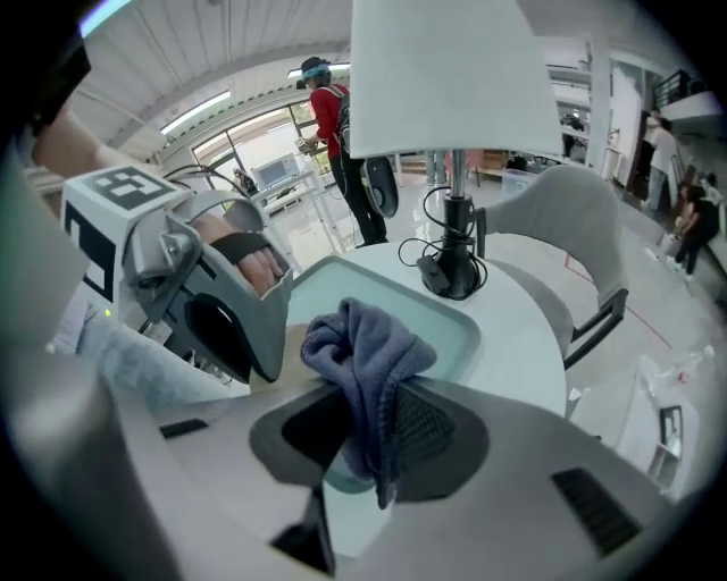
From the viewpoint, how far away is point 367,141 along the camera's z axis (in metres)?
0.107

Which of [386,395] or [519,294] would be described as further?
[519,294]

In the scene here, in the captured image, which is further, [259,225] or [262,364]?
[259,225]

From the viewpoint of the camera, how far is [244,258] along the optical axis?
0.371 ft

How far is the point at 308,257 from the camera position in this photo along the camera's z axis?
81.84 inches

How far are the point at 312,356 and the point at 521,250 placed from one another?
175.2 cm

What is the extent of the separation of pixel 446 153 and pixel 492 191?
2.802 ft

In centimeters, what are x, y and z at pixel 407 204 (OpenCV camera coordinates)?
(55.6, -121.2, 228.8)

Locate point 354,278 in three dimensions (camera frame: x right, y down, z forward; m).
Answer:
(-0.025, -0.020, 0.322)

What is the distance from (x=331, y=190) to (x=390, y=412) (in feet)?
14.277

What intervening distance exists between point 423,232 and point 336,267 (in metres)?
1.609

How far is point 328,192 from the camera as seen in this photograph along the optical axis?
3.567 meters

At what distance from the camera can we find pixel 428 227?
176.0cm

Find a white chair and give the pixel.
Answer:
(567,234)

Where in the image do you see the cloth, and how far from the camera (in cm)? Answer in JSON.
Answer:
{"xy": [367, 346], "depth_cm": 9.8}

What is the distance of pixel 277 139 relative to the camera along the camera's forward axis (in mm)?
3080

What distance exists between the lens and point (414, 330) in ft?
0.728

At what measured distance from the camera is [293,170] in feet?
5.390

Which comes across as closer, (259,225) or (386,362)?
(386,362)
